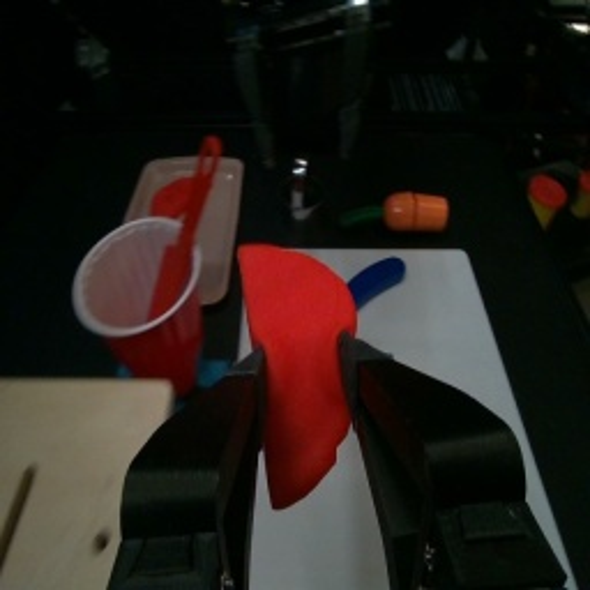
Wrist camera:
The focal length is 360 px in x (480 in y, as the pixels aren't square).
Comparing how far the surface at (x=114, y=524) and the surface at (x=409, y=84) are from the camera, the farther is the surface at (x=409, y=84).
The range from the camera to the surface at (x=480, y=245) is 45.5 cm.
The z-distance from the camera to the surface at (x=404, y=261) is 44.1 cm.
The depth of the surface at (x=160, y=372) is 30.5 cm.
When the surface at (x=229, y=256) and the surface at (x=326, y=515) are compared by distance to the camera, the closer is the surface at (x=326, y=515).
